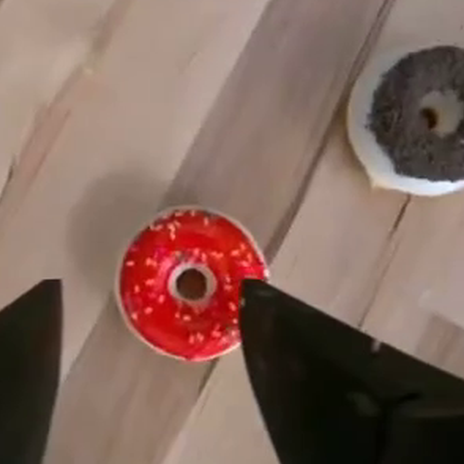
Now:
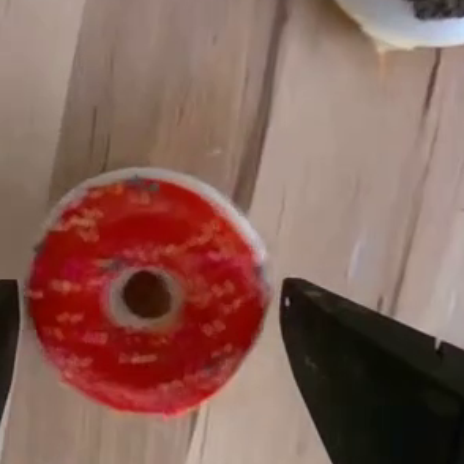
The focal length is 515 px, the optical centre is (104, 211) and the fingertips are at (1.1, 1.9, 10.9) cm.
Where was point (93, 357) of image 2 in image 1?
[153, 309]
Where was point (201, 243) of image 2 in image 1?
[233, 255]
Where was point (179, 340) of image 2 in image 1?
[205, 313]
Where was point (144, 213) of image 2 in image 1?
[204, 230]
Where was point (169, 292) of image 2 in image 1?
[206, 285]
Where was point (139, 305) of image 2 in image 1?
[185, 291]
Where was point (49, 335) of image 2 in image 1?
[130, 289]
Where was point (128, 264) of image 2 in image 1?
[186, 260]
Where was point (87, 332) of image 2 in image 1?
[153, 292]
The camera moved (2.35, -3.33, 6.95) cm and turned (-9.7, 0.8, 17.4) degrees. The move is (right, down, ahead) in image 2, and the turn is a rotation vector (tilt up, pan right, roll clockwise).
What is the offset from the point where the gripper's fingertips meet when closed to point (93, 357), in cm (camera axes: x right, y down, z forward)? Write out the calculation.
Match in image 1: (153, 309)
Lens distortion: small
With the camera's turn undone = (153, 309) rotated by (9.7, -0.8, -17.4) degrees = (159, 204)
Shift in y = 204 - 357 = -153 px
Pixels from centre = 204 - 211 = -7 px
Depth = (focal length * move down - pixels from centre * move ahead) / shift = (515 * (-3.33) - (-7) * 6.95) / (-153) = (-1714.95 - (-48.65)) / (-153) = -1666.3 / (-153) = 10.9 cm
Right of the camera = (x - centre x) * depth / focal length = (93 - 104) * 10.9 / 515 = -0.2 cm
Down from the camera = (y - centre y) * depth / focal length = (357 - 211) * 10.9 / 515 = 3.1 cm
Offset = (right, down, depth) - fingertips = (-0.2, 3.1, 10.9) - (1.1, 1.9, 10.9) = (-1.3, 1.2, 0.0) cm
If I closed now, would that point be between the fingertips? maybe
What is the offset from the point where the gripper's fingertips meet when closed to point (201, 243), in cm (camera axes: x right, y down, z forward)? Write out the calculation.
Match in image 1: (233, 255)
Lens distortion: small
With the camera's turn undone = (233, 255) rotated by (9.7, -0.8, -17.4) degrees = (220, 129)
Shift in y = 129 - 243 = -114 px
Pixels from centre = 129 - 211 = -82 px
Depth = (focal length * move down - pixels from centre * move ahead) / shift = (515 * (-3.33) - (-82) * 6.95) / (-114) = (-1714.95 - (-569.9)) / (-114) = -1145.05 / (-114) = 10.0 cm
Right of the camera = (x - centre x) * depth / focal length = (201 - 104) * 10.0 / 515 = 1.9 cm
Down from the camera = (y - centre y) * depth / focal length = (243 - 211) * 10.0 / 515 = 0.6 cm
Offset = (right, down, depth) - fingertips = (1.9, 0.6, 10.0) - (1.1, 1.9, 10.9) = (0.8, -1.3, -0.9) cm
If I closed now, would that point be between the fingertips? maybe
